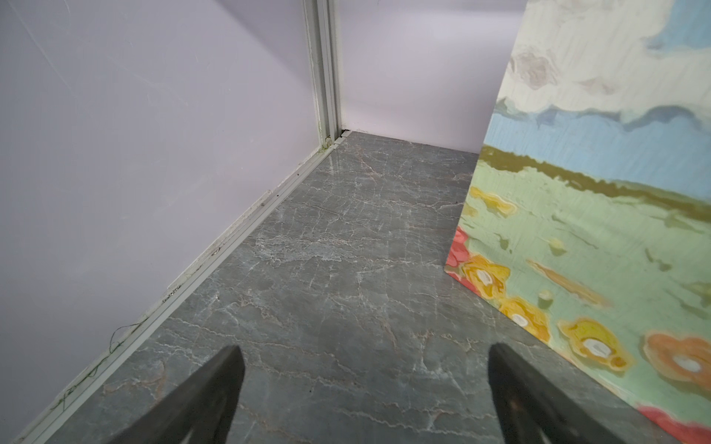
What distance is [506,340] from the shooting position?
19.2 cm

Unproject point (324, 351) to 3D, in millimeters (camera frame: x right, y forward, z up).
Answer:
(-27, 191, -95)

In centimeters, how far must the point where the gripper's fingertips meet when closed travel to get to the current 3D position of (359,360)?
10.3

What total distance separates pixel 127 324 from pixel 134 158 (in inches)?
6.11

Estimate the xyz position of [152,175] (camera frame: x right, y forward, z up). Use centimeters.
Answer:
(-20.2, 24.2, 3.9)

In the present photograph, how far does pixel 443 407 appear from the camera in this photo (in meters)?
0.164

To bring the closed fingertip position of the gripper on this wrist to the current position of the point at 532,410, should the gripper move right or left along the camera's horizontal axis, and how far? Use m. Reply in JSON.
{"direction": "right", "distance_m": 0.050}

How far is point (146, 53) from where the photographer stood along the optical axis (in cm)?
21.7

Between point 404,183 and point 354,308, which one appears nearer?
point 354,308

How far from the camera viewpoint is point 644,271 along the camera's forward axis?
121 mm

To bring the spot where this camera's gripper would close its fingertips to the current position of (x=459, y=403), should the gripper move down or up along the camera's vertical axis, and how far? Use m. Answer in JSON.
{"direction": "down", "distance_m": 0.063}

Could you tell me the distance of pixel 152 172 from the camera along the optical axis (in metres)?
0.242

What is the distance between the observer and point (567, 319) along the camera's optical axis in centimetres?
16.5

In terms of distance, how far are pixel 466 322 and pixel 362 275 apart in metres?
0.094

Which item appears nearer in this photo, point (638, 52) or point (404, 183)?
point (638, 52)

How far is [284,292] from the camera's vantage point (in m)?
0.228

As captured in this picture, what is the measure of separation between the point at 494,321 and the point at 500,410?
0.132m

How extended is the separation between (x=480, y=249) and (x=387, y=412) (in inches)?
4.91

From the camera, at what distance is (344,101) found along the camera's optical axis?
0.471 metres

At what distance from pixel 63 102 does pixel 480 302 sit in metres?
0.351

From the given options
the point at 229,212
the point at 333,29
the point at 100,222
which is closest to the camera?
the point at 100,222

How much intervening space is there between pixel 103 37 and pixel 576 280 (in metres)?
0.366

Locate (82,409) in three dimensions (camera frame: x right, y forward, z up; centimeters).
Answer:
(-18.8, 16.9, -12.1)

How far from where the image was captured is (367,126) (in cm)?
48.2

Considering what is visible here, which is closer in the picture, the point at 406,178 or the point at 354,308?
the point at 354,308

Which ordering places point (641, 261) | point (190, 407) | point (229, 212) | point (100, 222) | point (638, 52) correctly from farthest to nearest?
point (229, 212), point (100, 222), point (641, 261), point (638, 52), point (190, 407)

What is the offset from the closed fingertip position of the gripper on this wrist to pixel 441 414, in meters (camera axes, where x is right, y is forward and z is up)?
(0.053, 0.067, -0.068)
